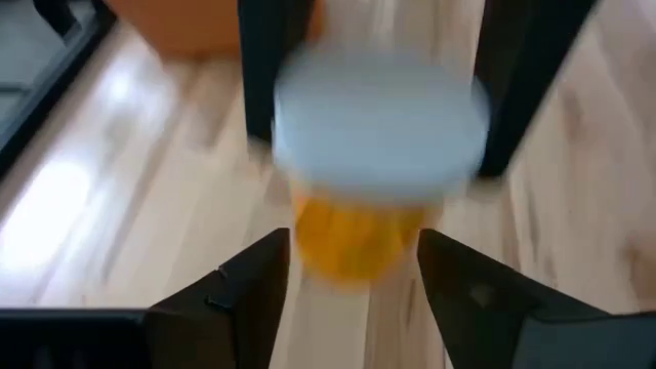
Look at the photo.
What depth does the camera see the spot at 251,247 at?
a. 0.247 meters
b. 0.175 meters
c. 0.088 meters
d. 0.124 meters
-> c
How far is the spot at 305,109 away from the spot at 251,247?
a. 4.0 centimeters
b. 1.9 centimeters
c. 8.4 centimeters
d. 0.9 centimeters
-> a
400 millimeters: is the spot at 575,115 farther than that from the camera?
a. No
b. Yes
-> a
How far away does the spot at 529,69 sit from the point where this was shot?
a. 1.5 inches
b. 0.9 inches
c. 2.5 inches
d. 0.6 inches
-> c
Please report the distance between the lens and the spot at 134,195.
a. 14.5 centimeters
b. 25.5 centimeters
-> b
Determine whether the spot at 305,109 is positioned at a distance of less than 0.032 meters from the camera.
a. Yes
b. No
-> b
